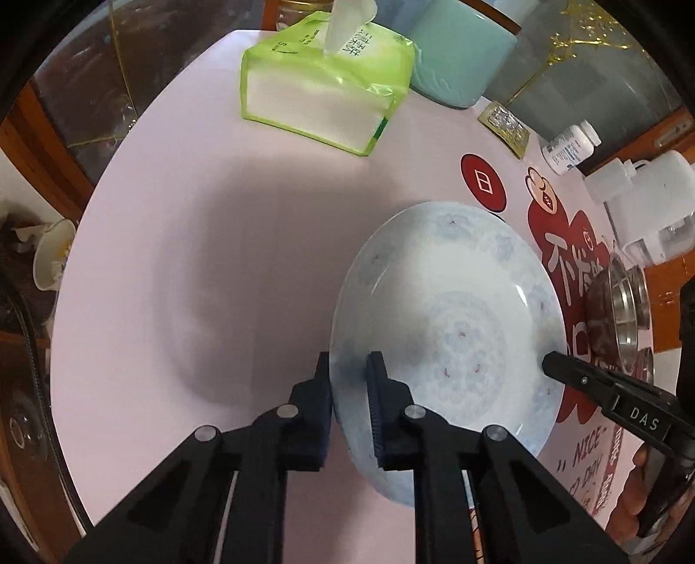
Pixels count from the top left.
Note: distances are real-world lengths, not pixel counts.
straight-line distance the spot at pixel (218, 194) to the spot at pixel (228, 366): 9.3 cm
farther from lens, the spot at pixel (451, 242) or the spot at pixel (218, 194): the spot at pixel (451, 242)
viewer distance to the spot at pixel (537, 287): 15.6 cm
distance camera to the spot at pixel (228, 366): 11.4 cm
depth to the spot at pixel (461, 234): 15.4 cm
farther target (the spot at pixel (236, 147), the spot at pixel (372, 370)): the spot at pixel (236, 147)
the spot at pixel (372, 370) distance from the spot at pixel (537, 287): 14.1 cm
